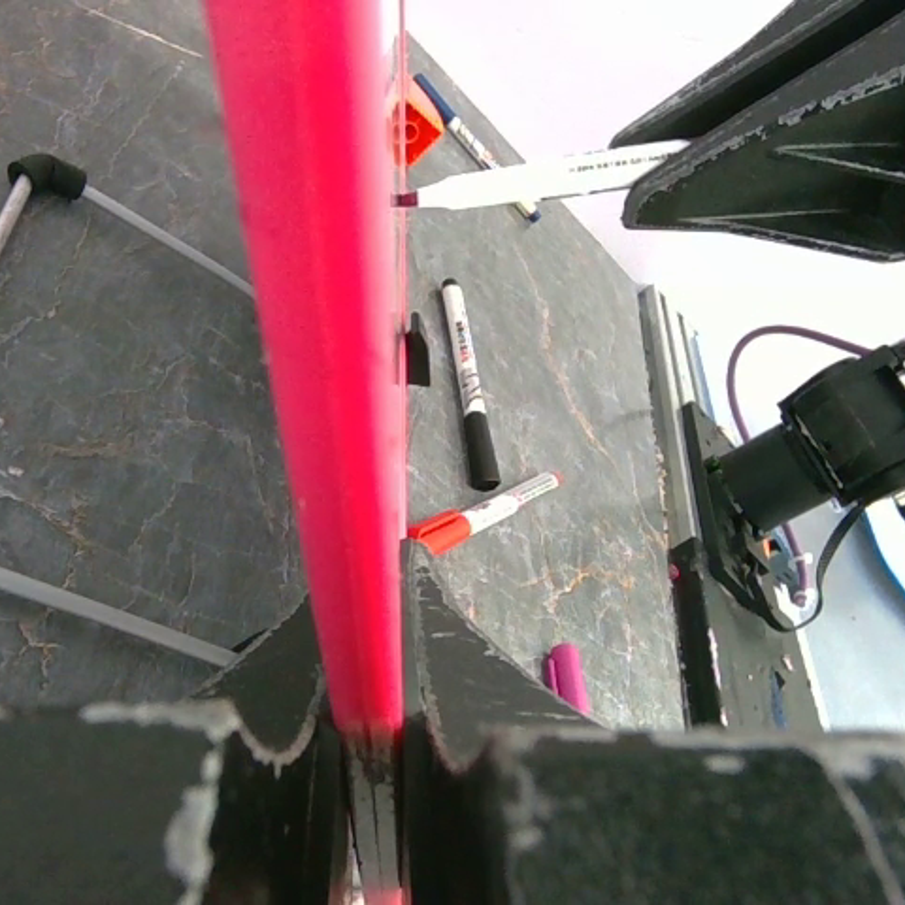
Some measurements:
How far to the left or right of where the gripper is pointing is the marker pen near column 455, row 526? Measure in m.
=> About 0.029 meters to the right.
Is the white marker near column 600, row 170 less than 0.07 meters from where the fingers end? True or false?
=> False.
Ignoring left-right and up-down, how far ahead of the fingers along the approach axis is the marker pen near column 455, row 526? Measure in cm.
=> Still 10.2 centimeters.
